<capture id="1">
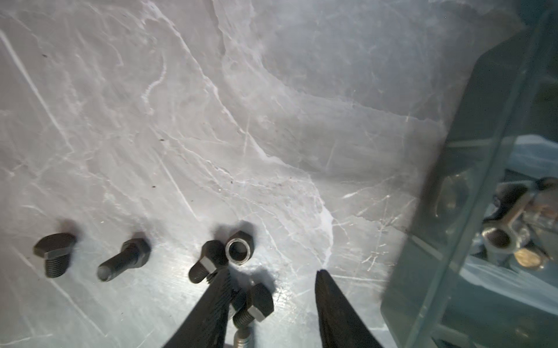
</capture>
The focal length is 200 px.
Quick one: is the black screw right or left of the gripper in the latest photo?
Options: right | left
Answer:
left
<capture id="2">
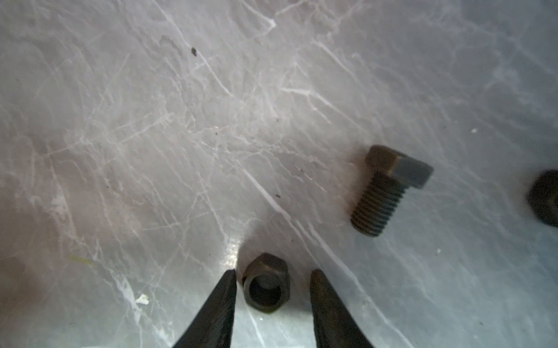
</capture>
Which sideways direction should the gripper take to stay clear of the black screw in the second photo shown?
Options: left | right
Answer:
left
